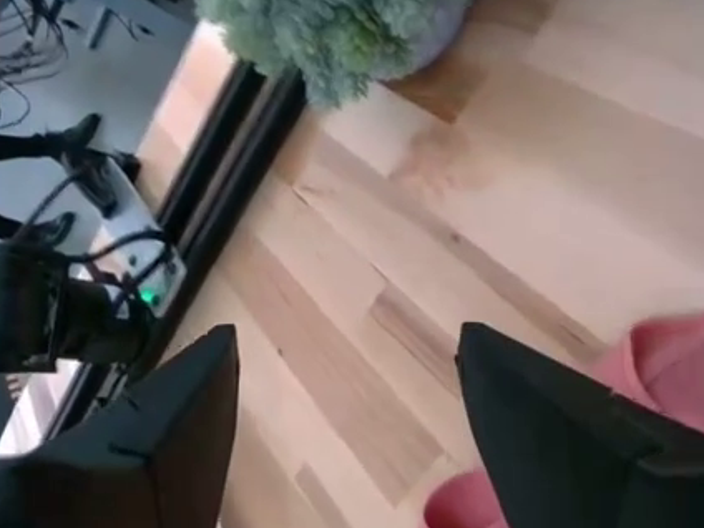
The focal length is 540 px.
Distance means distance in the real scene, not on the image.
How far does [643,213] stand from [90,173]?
18.07 inches

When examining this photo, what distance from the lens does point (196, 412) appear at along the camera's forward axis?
0.068 m

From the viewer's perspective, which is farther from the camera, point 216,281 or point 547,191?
point 216,281

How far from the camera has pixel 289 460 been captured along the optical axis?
33.0 cm

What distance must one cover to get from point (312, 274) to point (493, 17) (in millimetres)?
178

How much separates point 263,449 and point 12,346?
0.176 meters

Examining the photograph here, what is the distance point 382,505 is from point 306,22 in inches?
9.54

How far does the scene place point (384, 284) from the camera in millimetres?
307

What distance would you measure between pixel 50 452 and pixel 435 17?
259mm

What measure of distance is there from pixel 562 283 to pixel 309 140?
19.5cm

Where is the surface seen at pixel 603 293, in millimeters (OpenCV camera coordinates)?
(105, 12, 234)

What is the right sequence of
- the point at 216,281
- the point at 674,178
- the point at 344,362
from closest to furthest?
the point at 674,178, the point at 344,362, the point at 216,281

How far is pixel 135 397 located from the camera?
0.227 ft

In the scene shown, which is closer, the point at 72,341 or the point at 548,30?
the point at 548,30

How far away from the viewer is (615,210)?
0.774ft

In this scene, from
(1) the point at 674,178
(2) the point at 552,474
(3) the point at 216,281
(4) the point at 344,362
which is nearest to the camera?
(2) the point at 552,474

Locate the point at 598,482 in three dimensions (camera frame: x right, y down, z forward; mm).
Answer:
(30, 27, 69)

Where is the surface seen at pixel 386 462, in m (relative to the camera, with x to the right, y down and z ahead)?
(0.017, 0.105, 0.287)

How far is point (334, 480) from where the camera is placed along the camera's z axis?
0.307m

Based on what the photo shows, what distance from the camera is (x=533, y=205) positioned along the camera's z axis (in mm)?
259

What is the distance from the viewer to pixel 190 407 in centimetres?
6.7

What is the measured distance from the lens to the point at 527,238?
0.258 meters

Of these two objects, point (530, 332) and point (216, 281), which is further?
point (216, 281)
